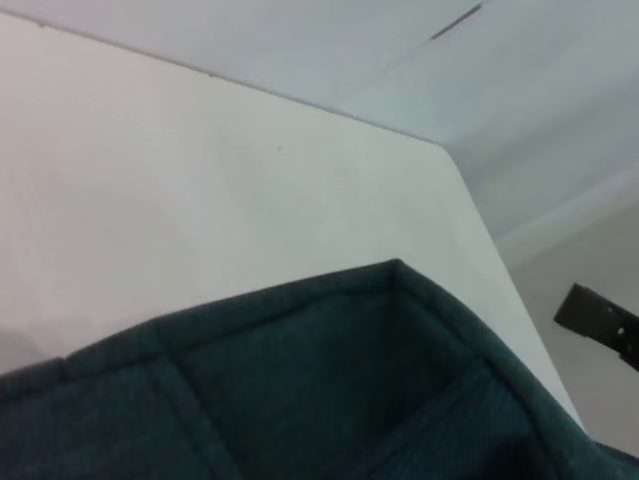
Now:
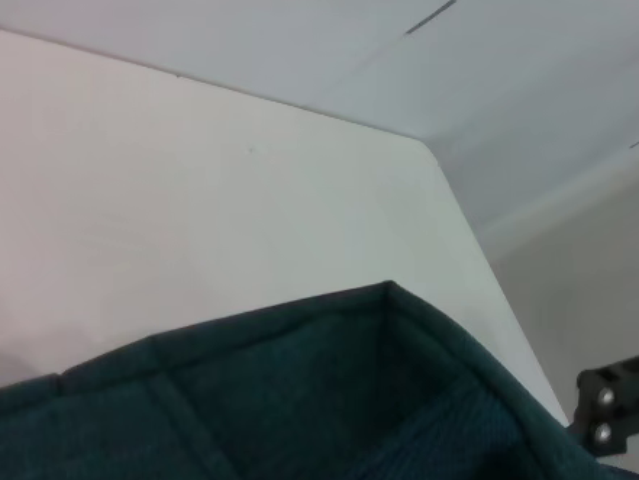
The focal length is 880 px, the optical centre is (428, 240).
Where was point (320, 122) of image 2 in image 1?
[344, 124]
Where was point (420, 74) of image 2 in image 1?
[442, 79]
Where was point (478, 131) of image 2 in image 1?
[498, 137]
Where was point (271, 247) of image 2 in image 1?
[295, 242]
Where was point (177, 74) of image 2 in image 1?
[208, 74]
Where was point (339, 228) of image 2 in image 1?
[360, 227]
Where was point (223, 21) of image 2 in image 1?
[254, 22]
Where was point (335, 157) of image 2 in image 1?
[357, 158]
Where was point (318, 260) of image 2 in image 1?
[339, 257]
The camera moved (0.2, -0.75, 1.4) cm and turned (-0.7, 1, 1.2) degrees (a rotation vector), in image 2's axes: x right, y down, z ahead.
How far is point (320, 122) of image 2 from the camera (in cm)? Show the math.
Match in image 1: (344, 124)
Lens distortion: small
With the camera's turn undone = (344, 124) rotated by (0.7, -1, -1.2) degrees = (326, 115)
Disparity in y = 115 - 122 = -7 px, too small to triangulate
Depth: about 68.1 cm
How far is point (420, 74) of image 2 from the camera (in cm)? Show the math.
Match in image 1: (442, 79)
Lens distortion: small
With the camera's turn undone = (442, 79) rotated by (0.7, -1, -1.2) degrees = (423, 68)
Disparity in y = 68 - 74 = -6 px, too small to triangulate
Depth: about 69.1 cm
